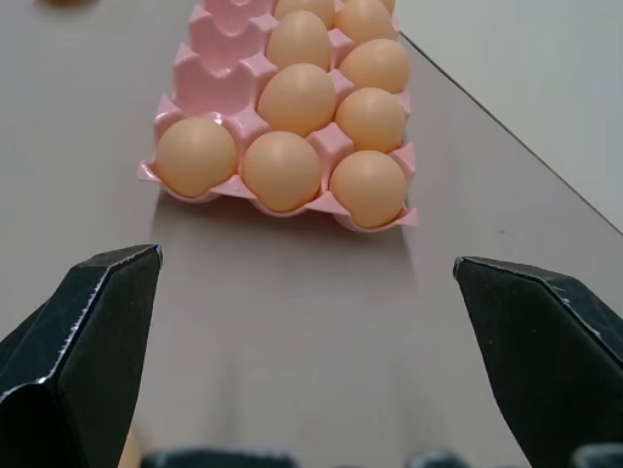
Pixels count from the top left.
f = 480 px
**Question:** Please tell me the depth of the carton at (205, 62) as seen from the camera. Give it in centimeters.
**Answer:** 29.6 centimetres.

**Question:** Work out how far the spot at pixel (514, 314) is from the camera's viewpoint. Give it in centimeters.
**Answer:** 8.4 centimetres.

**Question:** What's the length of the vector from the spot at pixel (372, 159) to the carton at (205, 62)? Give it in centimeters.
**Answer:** 13.3 centimetres.

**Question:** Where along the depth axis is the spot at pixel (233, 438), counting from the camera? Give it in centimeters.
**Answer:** 18.3 centimetres.

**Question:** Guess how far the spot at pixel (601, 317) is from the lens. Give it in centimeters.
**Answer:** 7.0 centimetres.

